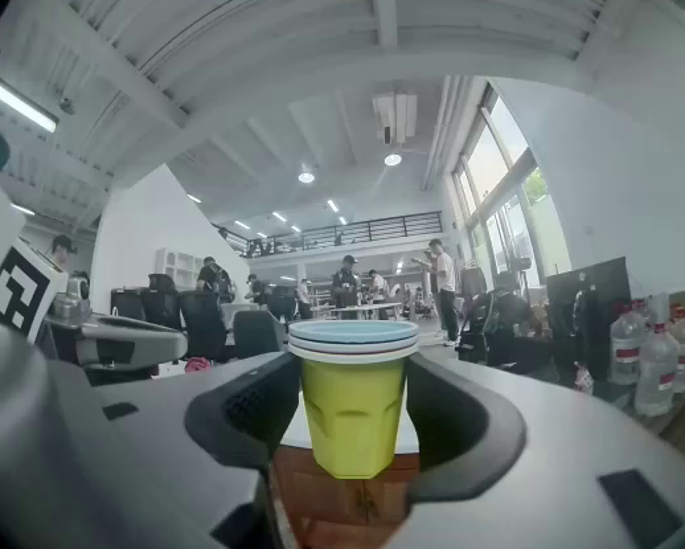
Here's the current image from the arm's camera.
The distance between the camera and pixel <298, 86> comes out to 4 ft.
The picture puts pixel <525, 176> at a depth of 7 ft.
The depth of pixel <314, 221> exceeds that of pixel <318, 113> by 10 ft.
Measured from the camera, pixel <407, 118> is 13 ft away.
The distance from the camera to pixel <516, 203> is 9 ft.
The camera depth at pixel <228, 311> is 7 ft.
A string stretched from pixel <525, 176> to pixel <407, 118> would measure 10 ft.
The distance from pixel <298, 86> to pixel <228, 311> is 7 ft.
